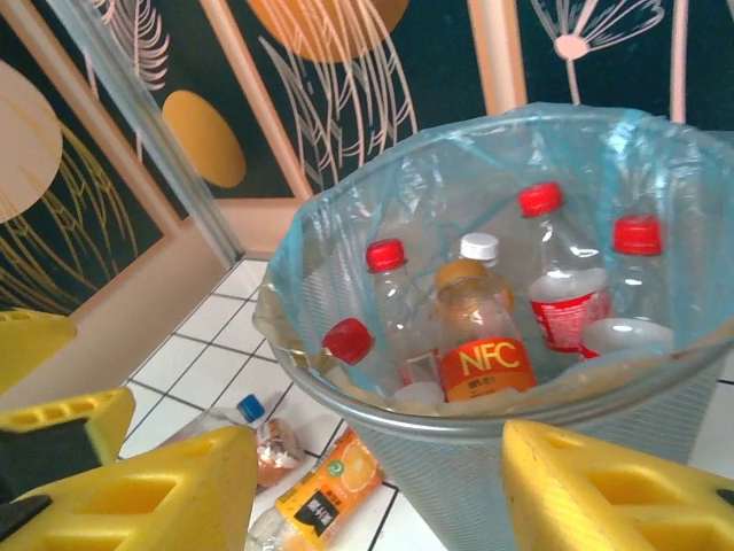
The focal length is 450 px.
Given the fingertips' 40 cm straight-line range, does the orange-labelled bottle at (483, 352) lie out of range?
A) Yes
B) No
B) No
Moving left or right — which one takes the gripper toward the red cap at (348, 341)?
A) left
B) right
A) left
